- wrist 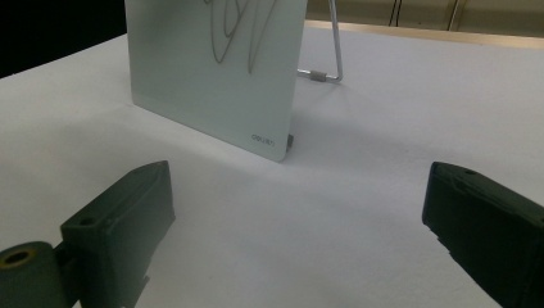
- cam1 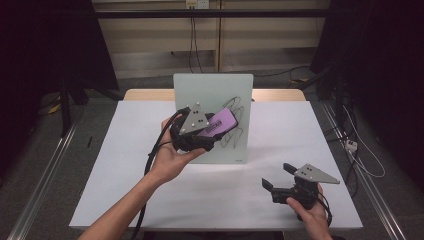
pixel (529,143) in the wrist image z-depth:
205 millimetres.
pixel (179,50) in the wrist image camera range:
249 millimetres.
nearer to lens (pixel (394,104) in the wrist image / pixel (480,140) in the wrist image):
Pixel (480,140) in the wrist image.
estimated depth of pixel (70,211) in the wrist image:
201 millimetres.
